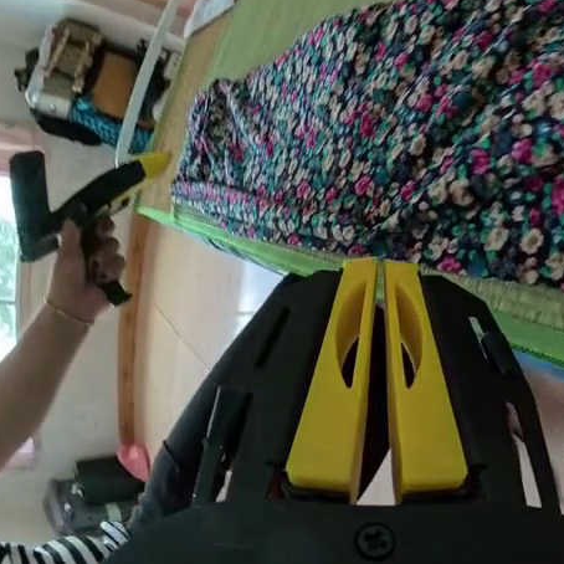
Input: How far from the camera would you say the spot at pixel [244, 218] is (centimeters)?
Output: 67.9 cm
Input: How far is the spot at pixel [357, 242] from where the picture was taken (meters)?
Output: 0.444 m
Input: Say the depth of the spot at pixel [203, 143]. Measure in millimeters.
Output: 870 mm
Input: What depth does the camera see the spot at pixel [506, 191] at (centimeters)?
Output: 29.8 cm
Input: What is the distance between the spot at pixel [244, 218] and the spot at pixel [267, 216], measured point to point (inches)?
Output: 3.5 in
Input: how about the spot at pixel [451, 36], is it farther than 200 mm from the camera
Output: yes
